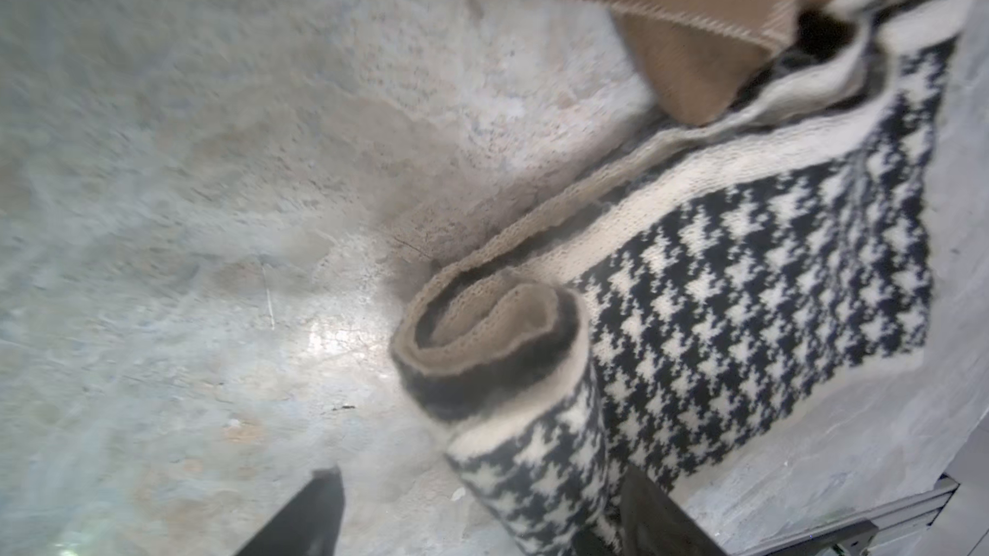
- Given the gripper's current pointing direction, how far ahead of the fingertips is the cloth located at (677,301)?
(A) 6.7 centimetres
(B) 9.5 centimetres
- B
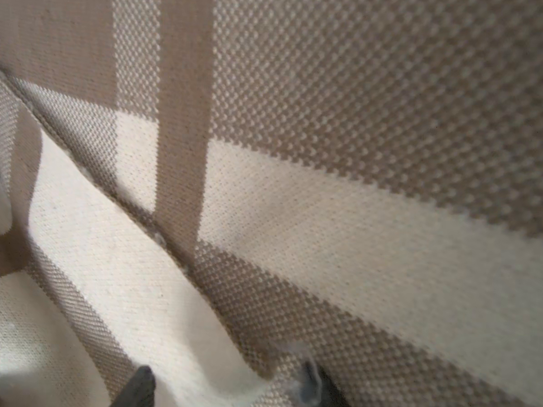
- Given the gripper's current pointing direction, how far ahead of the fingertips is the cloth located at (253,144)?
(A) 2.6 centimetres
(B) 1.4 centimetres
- B
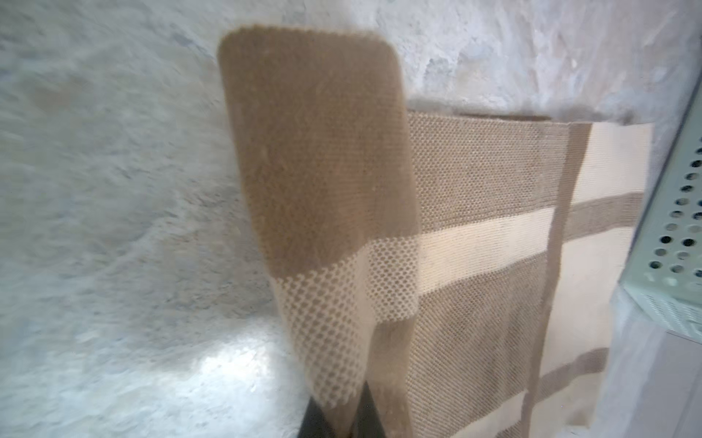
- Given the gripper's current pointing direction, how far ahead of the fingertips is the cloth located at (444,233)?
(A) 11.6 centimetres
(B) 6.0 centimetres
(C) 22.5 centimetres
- B
